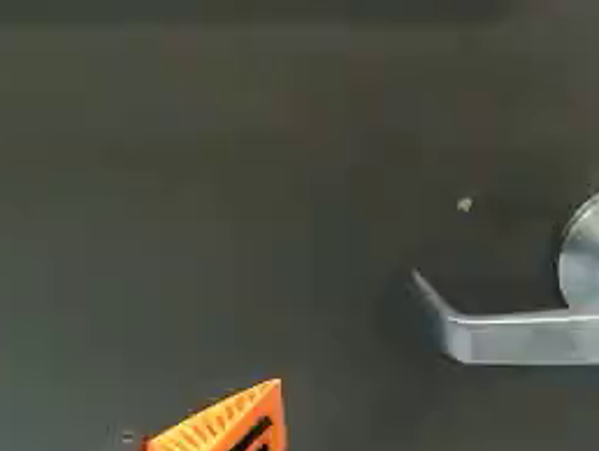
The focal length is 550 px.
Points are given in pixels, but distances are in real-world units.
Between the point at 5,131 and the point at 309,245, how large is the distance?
14.3 cm

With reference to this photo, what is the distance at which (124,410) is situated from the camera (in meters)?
0.37

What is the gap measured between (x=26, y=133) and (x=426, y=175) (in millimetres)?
183

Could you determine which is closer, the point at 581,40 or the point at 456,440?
the point at 581,40

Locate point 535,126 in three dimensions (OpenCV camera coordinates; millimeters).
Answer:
(109, -48, 249)

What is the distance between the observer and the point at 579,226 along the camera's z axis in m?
0.26

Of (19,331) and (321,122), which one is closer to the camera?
(321,122)

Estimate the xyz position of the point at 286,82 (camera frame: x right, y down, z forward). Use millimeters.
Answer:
(-4, -64, 268)

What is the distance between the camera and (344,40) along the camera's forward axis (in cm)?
25.4

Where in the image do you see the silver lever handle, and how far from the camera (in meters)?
(572, 335), 0.215 meters

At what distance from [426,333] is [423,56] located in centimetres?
15.0

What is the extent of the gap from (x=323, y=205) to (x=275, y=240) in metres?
0.03

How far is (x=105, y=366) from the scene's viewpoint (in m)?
0.36

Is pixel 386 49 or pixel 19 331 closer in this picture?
pixel 386 49

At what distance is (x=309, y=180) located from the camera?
28.5cm

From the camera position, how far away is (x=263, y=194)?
29.4 centimetres

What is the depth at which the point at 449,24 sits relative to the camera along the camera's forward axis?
0.24 meters

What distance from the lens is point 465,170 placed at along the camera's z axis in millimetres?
265
